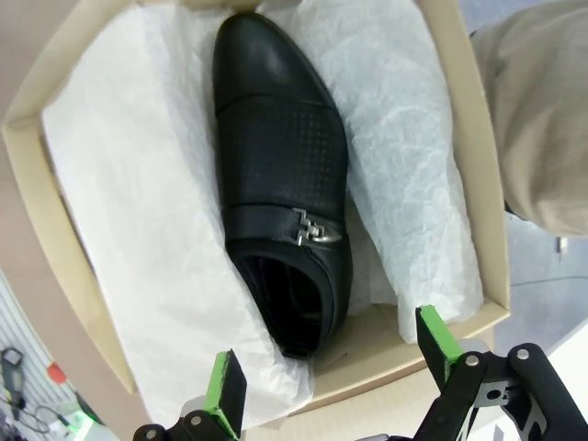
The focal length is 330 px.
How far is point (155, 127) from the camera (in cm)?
19.8
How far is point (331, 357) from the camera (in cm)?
29.1
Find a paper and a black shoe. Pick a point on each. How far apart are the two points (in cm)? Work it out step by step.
Paper: pixel (139, 231), depth ≈ 24.1 cm
Black shoe: pixel (280, 184), depth ≈ 21.3 cm
Gap across the image ≈ 11.7 cm
Depth gap = 24.1 - 21.3 = 2.8 cm
Total distance = √(gap across the image² + depth gap²) = √(11.7² + 2.8²) = 12.0 cm
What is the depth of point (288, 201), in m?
0.21
